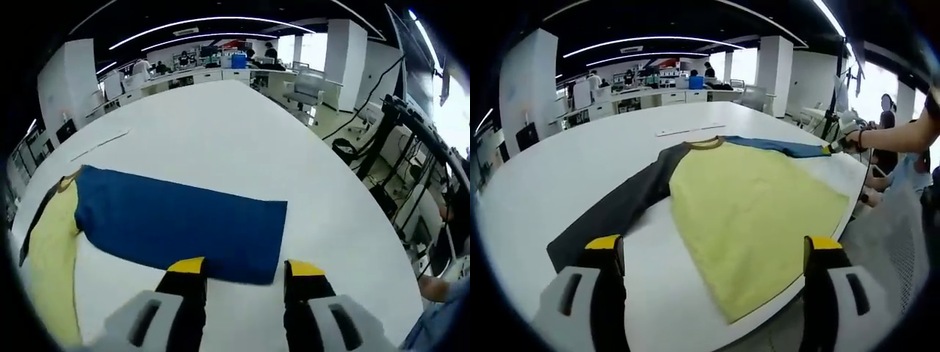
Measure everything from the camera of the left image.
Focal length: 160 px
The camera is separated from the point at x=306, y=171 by 221 millimetres.
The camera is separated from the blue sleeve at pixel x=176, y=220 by 162 millimetres.
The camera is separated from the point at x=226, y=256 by 137 millimetres.
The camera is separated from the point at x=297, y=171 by 223 millimetres.
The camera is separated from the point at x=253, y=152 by 254 millimetres.
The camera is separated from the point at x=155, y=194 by 187 millimetres.
